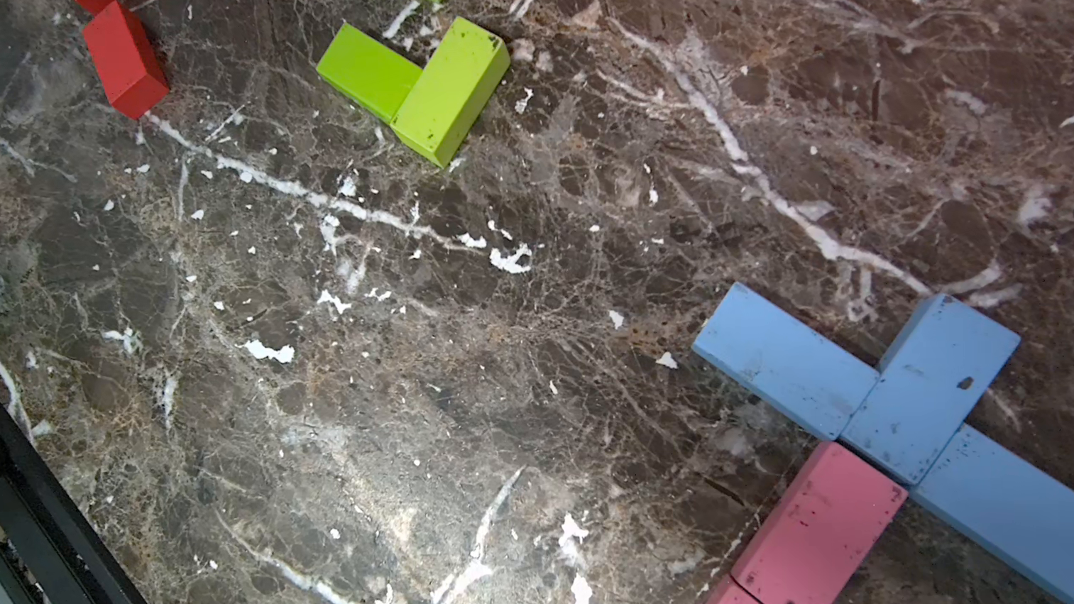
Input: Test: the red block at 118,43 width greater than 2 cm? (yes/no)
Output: Yes.
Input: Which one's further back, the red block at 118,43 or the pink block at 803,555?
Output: red block
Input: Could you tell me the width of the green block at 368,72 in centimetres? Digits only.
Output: 2.9
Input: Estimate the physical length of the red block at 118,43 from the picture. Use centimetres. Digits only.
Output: 6.4
